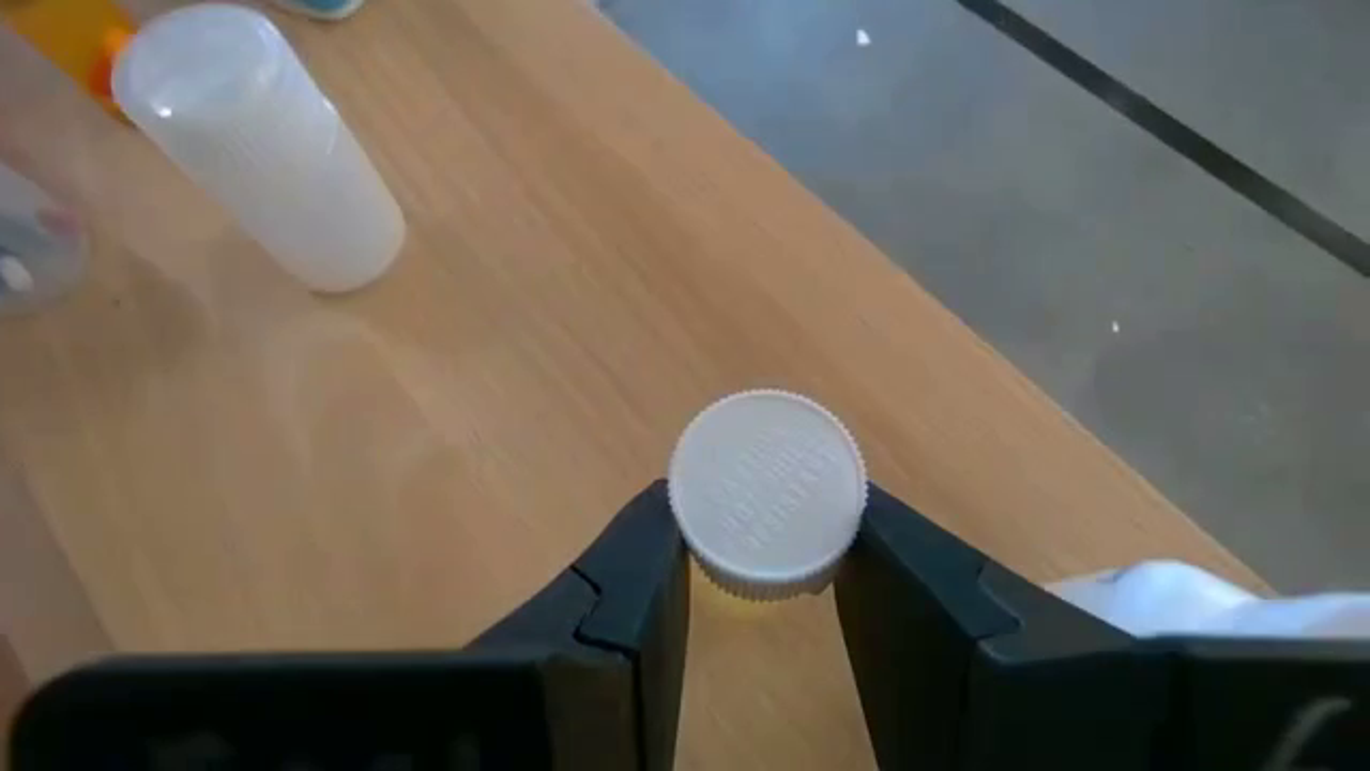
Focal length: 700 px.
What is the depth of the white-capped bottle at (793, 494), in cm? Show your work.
Physical size: about 2.6 cm
Edges: (668, 494), (868, 494)
Size in pixels = 868 - 668 = 200 px
Distance = focal length * physical size / size in pixels = 700 * 2.6 / 200 = 9.1 cm
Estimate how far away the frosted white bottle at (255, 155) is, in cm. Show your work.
Physical size: about 3.2 cm
Edges: (214, 197), (321, 90)
Size in pixels = sqrt((321 - 214)^2 + (197 - 90)^2) = 151 px
Distance = focal length * physical size / size in pixels = 700 * 3.2 / 151 = 14.8 cm
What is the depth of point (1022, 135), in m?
1.43
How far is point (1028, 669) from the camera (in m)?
0.05
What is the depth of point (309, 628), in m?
0.15
